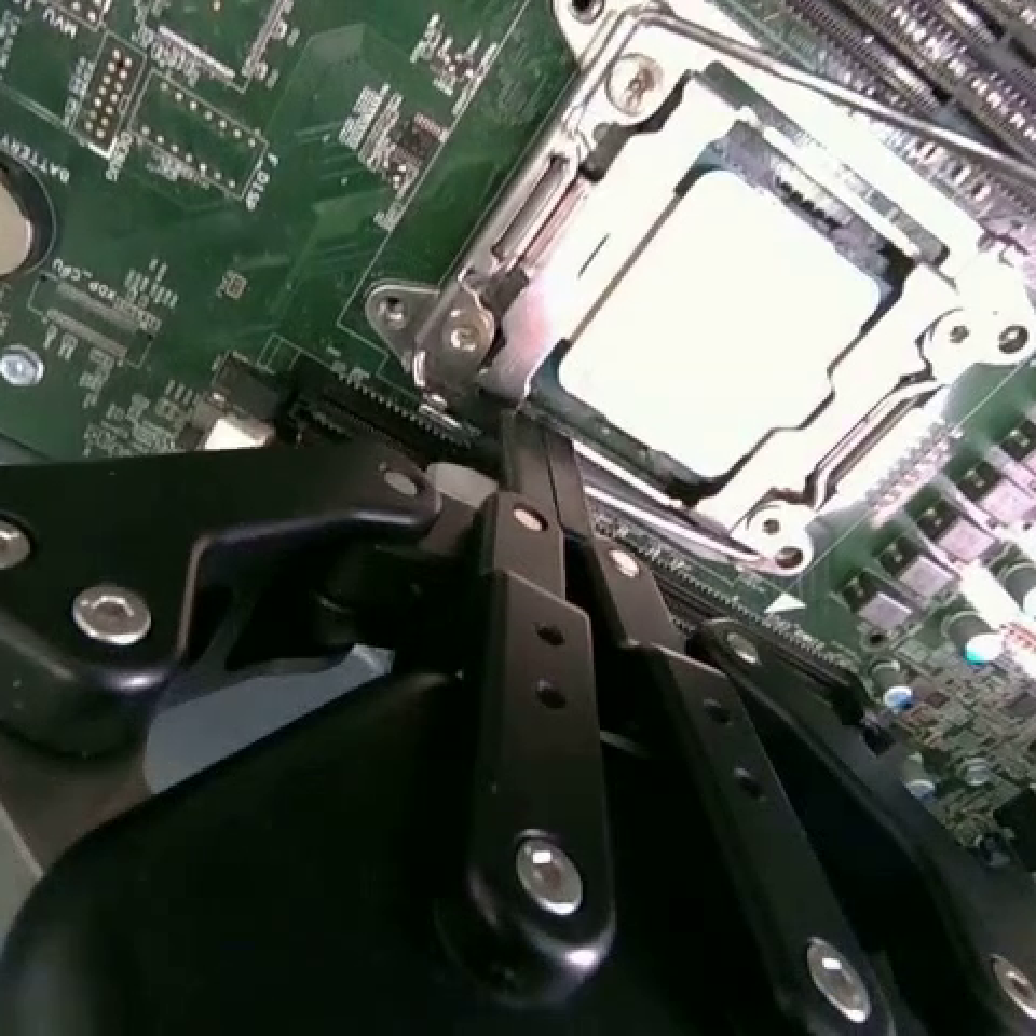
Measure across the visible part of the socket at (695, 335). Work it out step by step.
Real size ≈ 6.7 cm
Edges: (609, 459), (847, 117)
Size in the image = √((847 − 609)² + (459 − 117)²) = 417 px
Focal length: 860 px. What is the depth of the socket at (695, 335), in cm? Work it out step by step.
Depth = focal length × real size ÷ size in the image = 860 × 6.7 ÷ 417 = 13.8 cm
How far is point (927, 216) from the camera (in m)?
0.138
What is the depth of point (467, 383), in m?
0.152
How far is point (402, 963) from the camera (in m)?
0.060
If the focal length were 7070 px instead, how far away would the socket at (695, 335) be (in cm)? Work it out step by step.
Depth = focal length × real size ÷ size in the image = 7070 × 6.7 ÷ 417 = 113.6 cm
